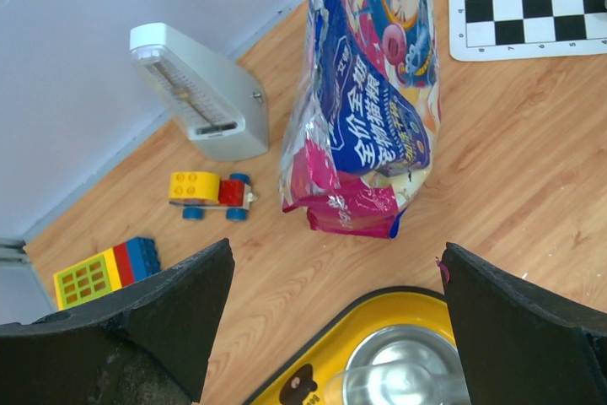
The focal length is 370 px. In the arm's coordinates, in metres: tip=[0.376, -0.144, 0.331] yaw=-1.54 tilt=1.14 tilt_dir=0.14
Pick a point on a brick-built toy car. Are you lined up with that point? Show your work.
Brick-built toy car: pixel (200, 191)
Going straight down, the gripper lands at: (391, 279)
Offset right in the image ~ -0.212 m
Offset up in the image ~ 0.095 m
Image right, in the arm's axes = (cos(yaw), sin(yaw)) = (cos(-1.54), sin(-1.54)) = (0.031, -1.000)
Image up, in the arm's axes = (-sin(yaw), cos(yaw)) = (1.000, 0.031)
Move = offset right * image right + offset up * image up = -0.212 * (0.031, -1.000) + 0.095 * (1.000, 0.031) = (0.088, 0.215) m
New position = tip + move = (0.376, -0.144) + (0.088, 0.215) = (0.464, 0.071) m
Length of the move = sqrt(0.088**2 + 0.215**2) = 0.232 m
Lined up (within 0.02 m)? 0.232 >= 0.02, so no
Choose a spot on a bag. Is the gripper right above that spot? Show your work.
Bag: pixel (363, 122)
Going straight down, the gripper lands at: (391, 279)
Offset right in the image ~ -0.001 m
Offset up in the image ~ 0.099 m
Image right, in the arm's axes = (cos(yaw), sin(yaw)) = (cos(-1.54), sin(-1.54)) = (0.031, -1.000)
Image up, in the arm's axes = (-sin(yaw), cos(yaw)) = (1.000, 0.031)
Move = offset right * image right + offset up * image up = -0.001 * (0.031, -1.000) + 0.099 * (1.000, 0.031) = (0.099, 0.004) m
New position = tip + move = (0.376, -0.144) + (0.099, 0.004) = (0.475, -0.140) m
Length of the move = sqrt(0.099**2 + 0.004**2) = 0.099 m
Lined up (within 0.02 m)? 0.099 >= 0.02, so no
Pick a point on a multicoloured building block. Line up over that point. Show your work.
Multicoloured building block: pixel (123, 265)
Going straight down, the gripper lands at: (391, 279)
Offset right in the image ~ -0.351 m
Offset up in the image ~ 0.014 m
Image right, in the arm's axes = (cos(yaw), sin(yaw)) = (cos(-1.54), sin(-1.54)) = (0.031, -1.000)
Image up, in the arm's axes = (-sin(yaw), cos(yaw)) = (1.000, 0.031)
Move = offset right * image right + offset up * image up = -0.351 * (0.031, -1.000) + 0.014 * (1.000, 0.031) = (0.003, 0.351) m
New position = tip + move = (0.376, -0.144) + (0.003, 0.351) = (0.379, 0.207) m
Length of the move = sqrt(0.003**2 + 0.351**2) = 0.351 m
Already lined up (within 0.02 m)? 0.351 >= 0.02, so no
